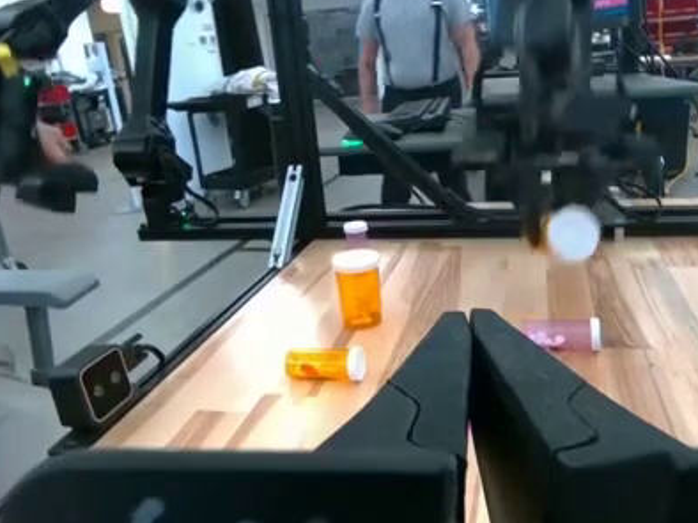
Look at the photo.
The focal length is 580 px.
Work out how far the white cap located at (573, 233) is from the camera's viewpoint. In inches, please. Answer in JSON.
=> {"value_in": 19.7}
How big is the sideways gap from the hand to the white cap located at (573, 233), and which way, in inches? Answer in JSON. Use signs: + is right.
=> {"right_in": 4.9}
